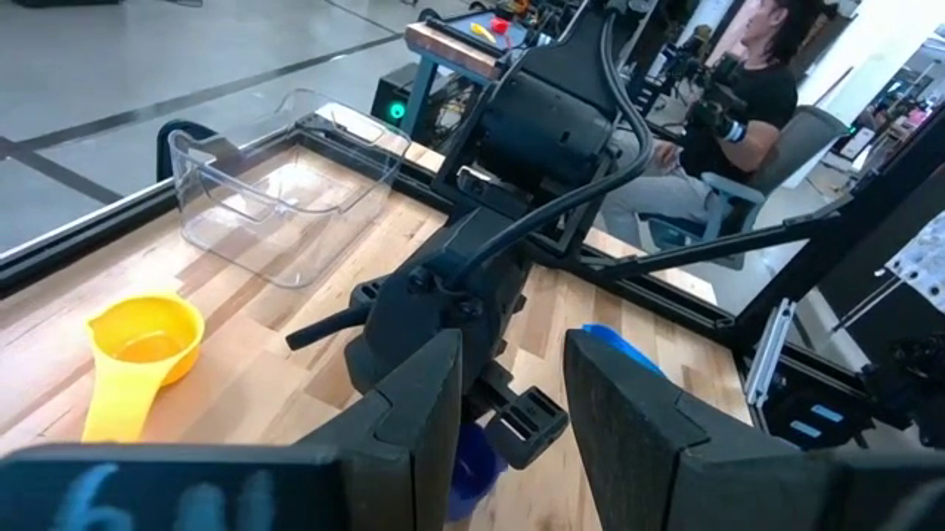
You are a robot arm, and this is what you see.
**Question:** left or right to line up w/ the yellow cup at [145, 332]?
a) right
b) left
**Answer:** b)

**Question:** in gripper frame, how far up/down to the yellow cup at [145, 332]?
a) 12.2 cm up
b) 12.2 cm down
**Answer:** b)

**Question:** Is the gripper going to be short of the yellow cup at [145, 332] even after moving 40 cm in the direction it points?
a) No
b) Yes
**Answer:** a)

